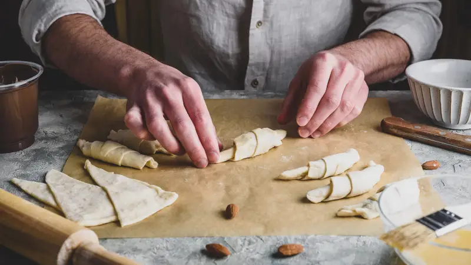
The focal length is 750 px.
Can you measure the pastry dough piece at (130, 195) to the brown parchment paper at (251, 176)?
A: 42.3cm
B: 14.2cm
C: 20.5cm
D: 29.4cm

B: 14.2cm

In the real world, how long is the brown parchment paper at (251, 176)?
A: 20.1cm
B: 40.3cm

B: 40.3cm

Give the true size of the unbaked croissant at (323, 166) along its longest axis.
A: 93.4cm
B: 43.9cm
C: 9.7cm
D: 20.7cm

C: 9.7cm

